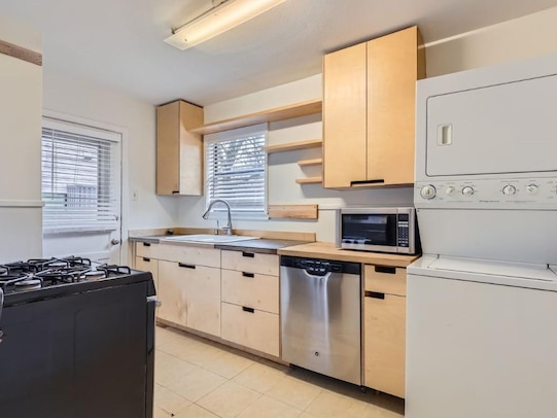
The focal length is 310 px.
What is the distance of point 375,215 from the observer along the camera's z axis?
1.99 metres

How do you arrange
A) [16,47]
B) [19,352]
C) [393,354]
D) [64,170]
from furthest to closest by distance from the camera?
[64,170]
[16,47]
[393,354]
[19,352]

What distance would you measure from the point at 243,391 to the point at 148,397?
91 centimetres

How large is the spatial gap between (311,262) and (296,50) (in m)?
1.58

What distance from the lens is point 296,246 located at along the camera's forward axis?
2325 millimetres

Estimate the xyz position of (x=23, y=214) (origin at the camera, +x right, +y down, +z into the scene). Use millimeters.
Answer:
(-1647, 38, 2105)

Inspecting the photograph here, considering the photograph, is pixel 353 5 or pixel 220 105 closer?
pixel 353 5

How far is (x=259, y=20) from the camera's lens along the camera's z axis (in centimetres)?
199

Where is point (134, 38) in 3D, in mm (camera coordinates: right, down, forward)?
(-1010, -1200, 2251)

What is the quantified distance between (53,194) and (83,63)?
3.81 ft

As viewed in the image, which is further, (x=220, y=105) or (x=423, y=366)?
(x=220, y=105)

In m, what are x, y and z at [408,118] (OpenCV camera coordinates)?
(0.84, -0.58, 1.97)

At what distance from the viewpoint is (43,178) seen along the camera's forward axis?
2.81 metres

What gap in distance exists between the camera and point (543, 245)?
1.30 meters

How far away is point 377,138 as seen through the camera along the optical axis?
6.87 feet

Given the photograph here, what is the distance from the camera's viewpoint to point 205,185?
3.59m

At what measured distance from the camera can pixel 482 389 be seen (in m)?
1.16

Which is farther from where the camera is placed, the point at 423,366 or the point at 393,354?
the point at 393,354

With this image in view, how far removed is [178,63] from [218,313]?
2.08 meters

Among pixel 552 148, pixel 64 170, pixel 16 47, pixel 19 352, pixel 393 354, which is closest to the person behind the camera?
pixel 19 352

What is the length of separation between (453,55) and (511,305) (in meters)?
1.80

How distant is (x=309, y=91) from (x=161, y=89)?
149 centimetres

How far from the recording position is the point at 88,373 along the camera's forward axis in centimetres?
108
